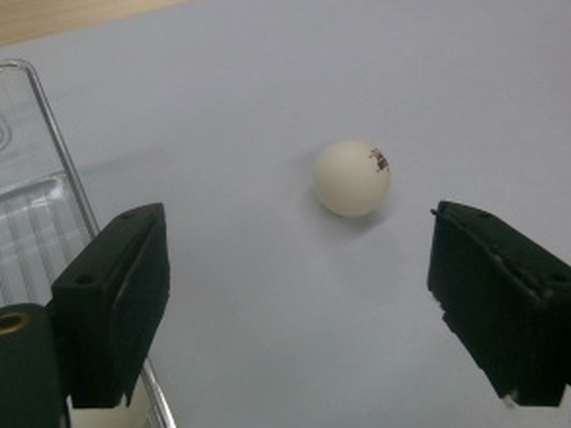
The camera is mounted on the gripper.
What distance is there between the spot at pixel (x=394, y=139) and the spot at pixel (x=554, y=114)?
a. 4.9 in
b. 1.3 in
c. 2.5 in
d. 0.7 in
a
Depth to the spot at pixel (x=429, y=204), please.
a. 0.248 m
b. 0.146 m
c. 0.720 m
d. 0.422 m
a
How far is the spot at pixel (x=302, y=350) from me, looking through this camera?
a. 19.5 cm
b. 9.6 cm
a
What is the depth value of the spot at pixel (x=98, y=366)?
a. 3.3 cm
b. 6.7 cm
b
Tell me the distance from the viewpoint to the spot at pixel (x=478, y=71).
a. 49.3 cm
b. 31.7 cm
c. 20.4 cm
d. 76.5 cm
b
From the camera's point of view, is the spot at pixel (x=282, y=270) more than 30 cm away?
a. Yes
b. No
b
